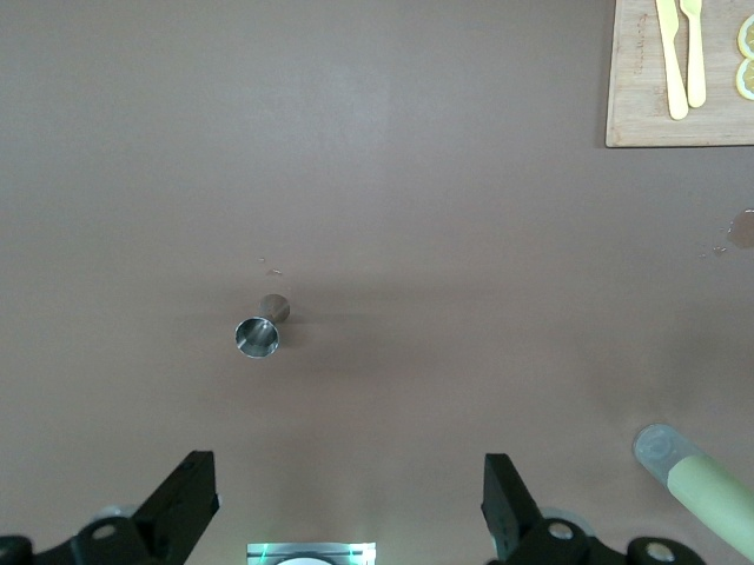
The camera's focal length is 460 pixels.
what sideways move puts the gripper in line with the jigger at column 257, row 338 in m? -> 0.130 m to the left
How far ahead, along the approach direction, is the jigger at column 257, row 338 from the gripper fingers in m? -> 0.349 m
